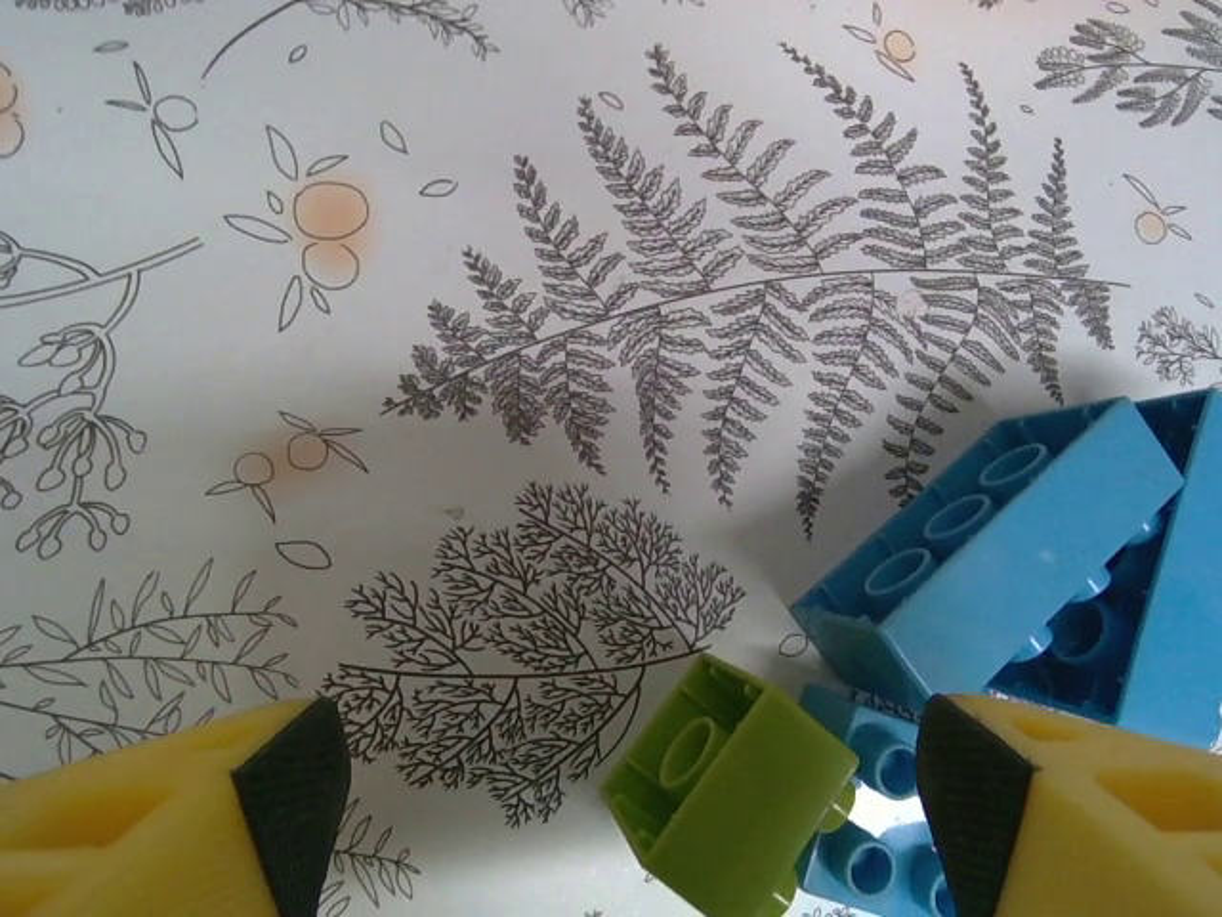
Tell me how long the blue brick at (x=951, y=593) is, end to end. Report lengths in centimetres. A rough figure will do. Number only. 7
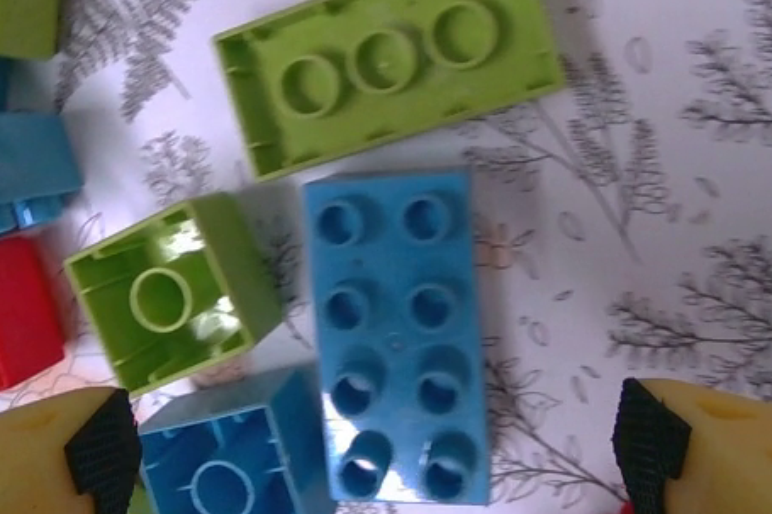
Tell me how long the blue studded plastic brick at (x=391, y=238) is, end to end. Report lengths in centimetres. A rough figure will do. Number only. 6
